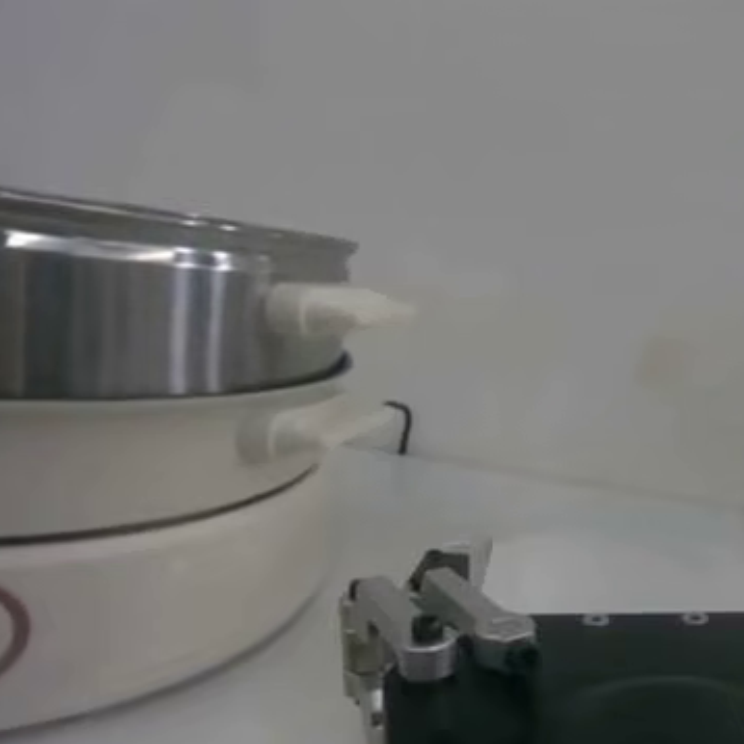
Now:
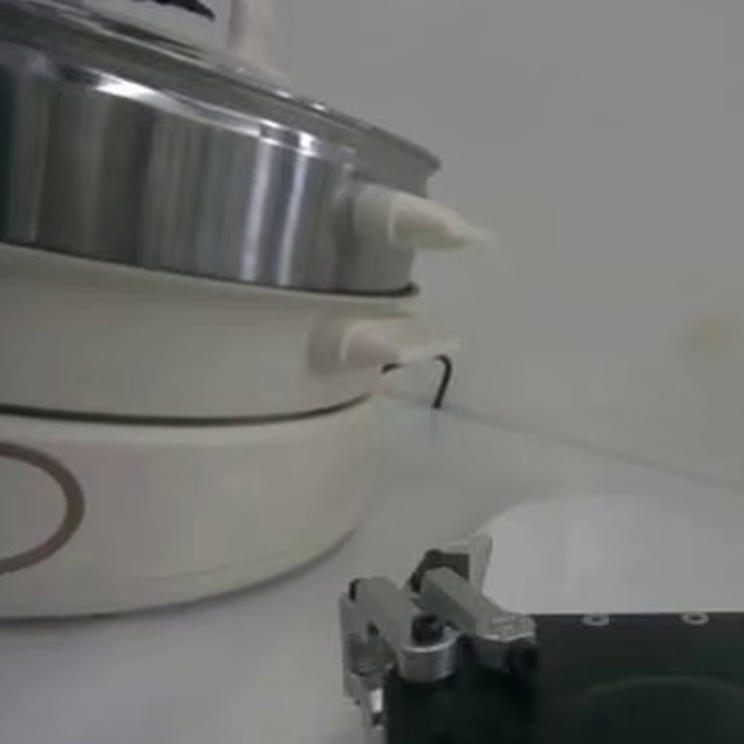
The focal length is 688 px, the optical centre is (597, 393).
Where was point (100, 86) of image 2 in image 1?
[13, 243]
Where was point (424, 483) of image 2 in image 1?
[387, 536]
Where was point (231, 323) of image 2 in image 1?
[163, 435]
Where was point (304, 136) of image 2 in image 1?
[217, 254]
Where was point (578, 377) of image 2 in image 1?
[536, 410]
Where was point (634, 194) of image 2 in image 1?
[571, 230]
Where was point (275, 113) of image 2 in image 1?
[185, 239]
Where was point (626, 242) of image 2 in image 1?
[568, 277]
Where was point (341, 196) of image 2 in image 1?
[258, 302]
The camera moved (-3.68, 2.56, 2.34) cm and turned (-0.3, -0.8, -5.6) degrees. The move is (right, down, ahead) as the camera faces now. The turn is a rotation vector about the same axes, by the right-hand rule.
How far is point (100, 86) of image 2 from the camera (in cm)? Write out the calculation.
Same point in image 1: (13, 243)
Lens distortion: too large to triangulate
Depth ≈ 22.3 cm
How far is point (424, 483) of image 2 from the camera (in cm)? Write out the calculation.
Same point in image 1: (387, 536)
Lens distortion: small
Without the rotation = (387, 536) rotated by (0.3, 0.8, 5.6) degrees = (385, 511)
Disparity in x = 385 - 424 = -39 px
Pixels from centre = 385 - 597 = -212 px
Depth = (focal length × move right - pixels from centre × move ahead) / disparity = (688 × (-3.68) - (-212) × 2.34) / (-39) = (-2531.84 - (-496.08)) / (-39) = -2035.76 / (-39) = 52.2 cm
